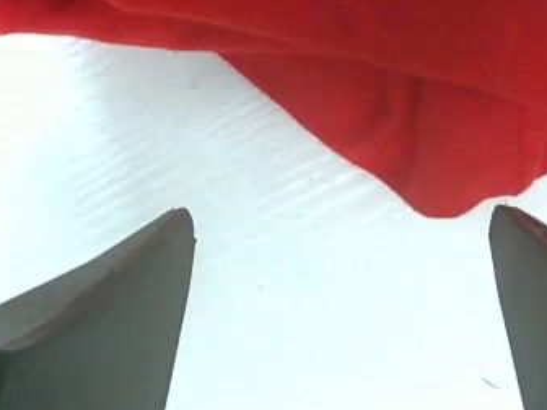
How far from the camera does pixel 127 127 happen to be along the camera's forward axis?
187mm

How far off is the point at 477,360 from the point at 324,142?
0.128 m

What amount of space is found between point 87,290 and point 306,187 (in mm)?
117

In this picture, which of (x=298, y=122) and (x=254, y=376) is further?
(x=254, y=376)

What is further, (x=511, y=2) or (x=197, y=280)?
(x=197, y=280)

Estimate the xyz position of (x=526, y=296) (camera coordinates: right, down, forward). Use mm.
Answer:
(51, 19, 128)

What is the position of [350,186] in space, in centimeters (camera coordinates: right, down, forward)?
(2.6, -0.6, 20.9)

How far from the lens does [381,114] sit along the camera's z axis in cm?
18.5

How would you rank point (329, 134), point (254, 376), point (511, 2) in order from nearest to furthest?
point (511, 2)
point (329, 134)
point (254, 376)

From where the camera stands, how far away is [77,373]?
88 millimetres

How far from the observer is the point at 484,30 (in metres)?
0.149

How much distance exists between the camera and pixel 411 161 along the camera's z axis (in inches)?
7.47

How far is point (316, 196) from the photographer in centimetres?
20.9

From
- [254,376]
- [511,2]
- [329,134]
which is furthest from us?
[254,376]

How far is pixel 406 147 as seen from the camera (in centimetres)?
18.8

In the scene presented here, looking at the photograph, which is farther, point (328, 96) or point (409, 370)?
point (409, 370)

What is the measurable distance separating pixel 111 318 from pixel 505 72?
4.43 inches

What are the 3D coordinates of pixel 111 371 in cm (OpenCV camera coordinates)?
(-2.5, 2.6, 10.1)

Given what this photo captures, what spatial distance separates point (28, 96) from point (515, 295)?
0.448 ft

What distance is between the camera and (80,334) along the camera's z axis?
0.088 meters

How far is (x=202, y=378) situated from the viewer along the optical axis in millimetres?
243
